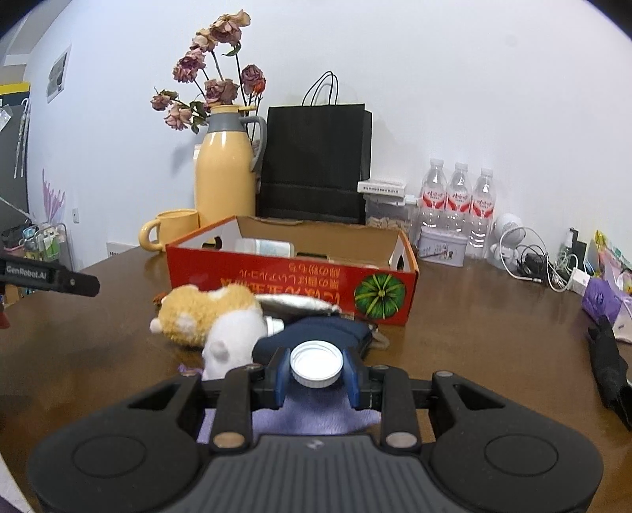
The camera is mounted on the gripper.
Prompt: Has the plush toy near x=209, y=316 got more than 18cm of space between it and the camera?
Response: Yes

Prompt: Which object, the red cardboard box near x=292, y=282 or the white bottle cap near x=316, y=363, has more distance to the camera?
Response: The farther one is the red cardboard box.

Prompt: Where along the depth axis is the dark blue pouch near x=320, y=330, counting from the camera? I need it in cm.
Response: Roughly 22.7cm.

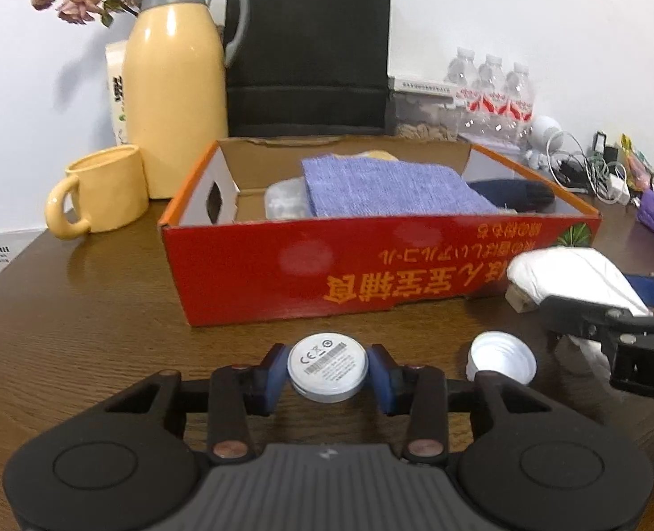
Prompt: Has the white plastic screw cap near x=501, y=356 got more than 10cm of space between it and the camera?
Response: Yes

Prompt: Which object, pixel x=422, y=191 or the shallow red cardboard box near x=376, y=267, has more distance to the camera?
Response: The farther one is pixel x=422, y=191.

Prompt: Where along the depth axis is the folded lavender knitted cloth near x=390, y=187, counting from the camera? I need it in cm.
Response: Roughly 24.7cm.

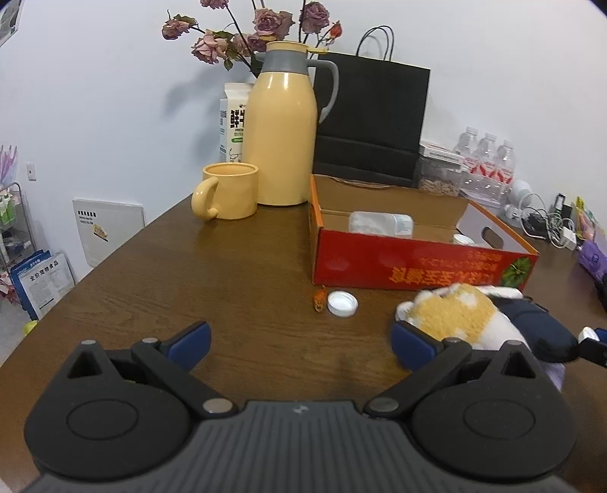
Prompt: Has the small orange scrap near x=319, y=299 got more than 20cm of space between it and the camera?
Response: Yes

Prompt: Which object, pixel x=333, y=291 or pixel x=302, y=368, has more distance to the camera?
Response: The farther one is pixel x=333, y=291.

Prompt: Where along the depth axis is pixel x=97, y=313, counting from the camera? I need it in cm.
Response: Roughly 22.9cm.

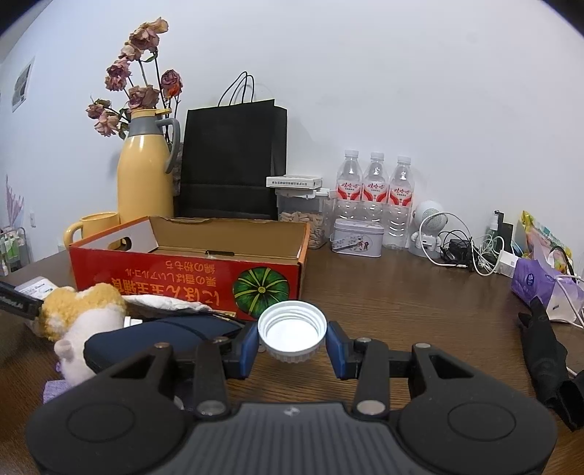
Prompt: Has the open red cardboard box near x=164, y=278 got more than 60cm of space between it and the camera?
Response: No

Prompt: Which object, pixel x=395, y=164 or the plush toy near x=80, y=311, has more distance to the camera?
Response: The farther one is pixel x=395, y=164.

Prompt: Where along the depth axis is pixel x=244, y=359, counting from the camera? I need it in cm.
Response: Roughly 9.6cm.

